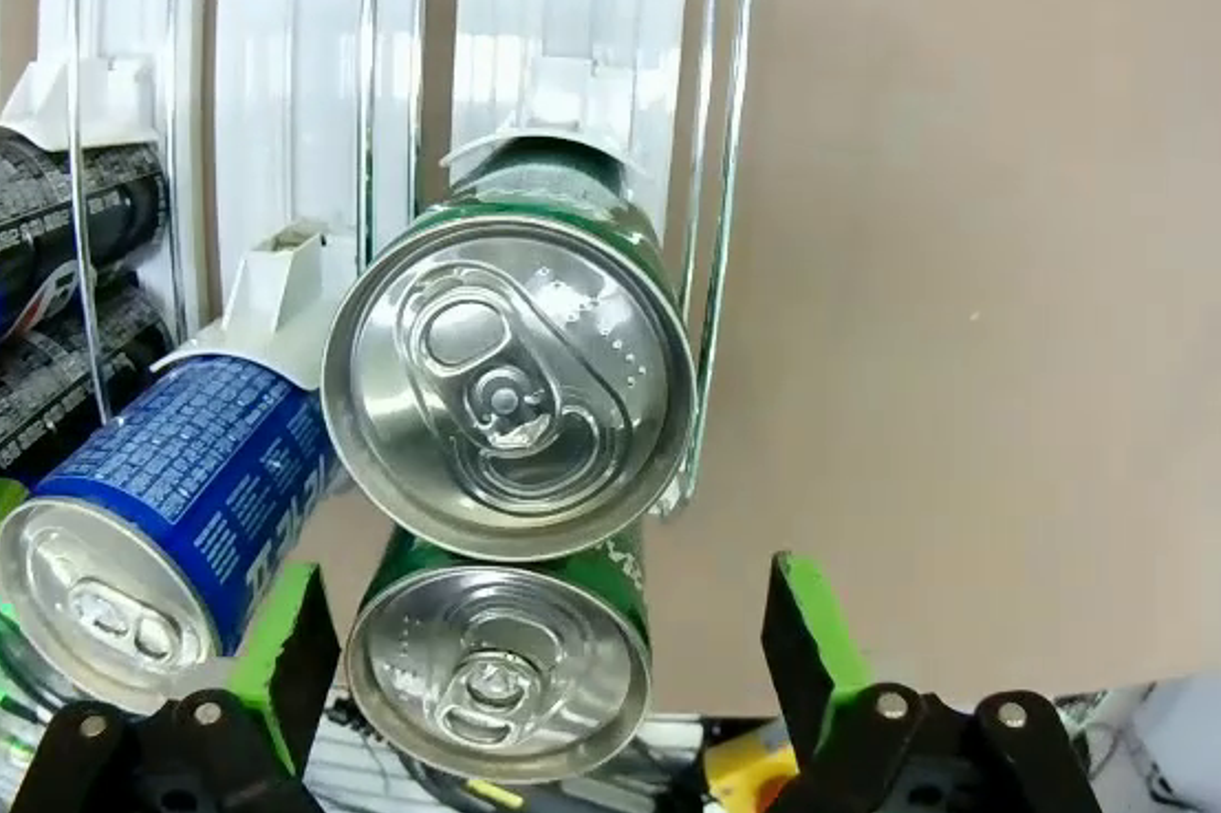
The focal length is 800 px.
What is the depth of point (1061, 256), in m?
0.239
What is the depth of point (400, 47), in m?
0.221
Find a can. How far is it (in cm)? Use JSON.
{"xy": [510, 369], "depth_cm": 10.4}
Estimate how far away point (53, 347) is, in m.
0.191
